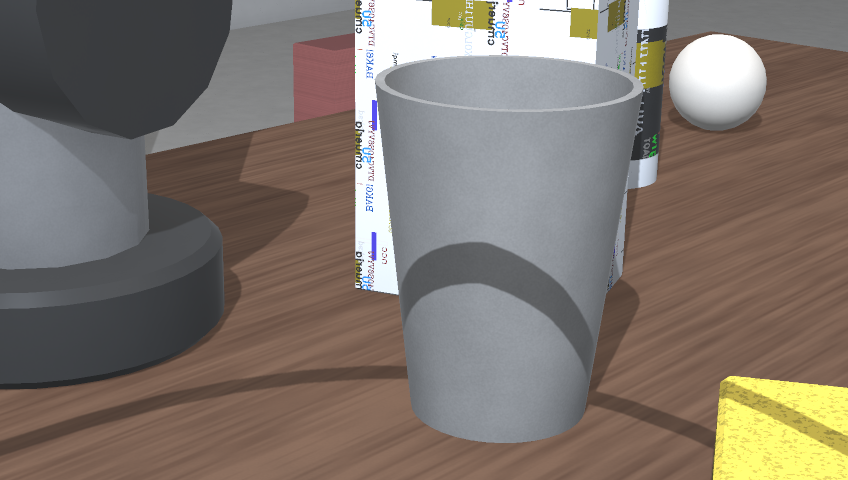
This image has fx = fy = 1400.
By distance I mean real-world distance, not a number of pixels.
est. distance point (530, 169) to point (38, 387)	19.1 cm
camera-to-ball seen at (717, 82) distance	80.5 cm
camera-to-point (614, 156) distance	41.8 cm
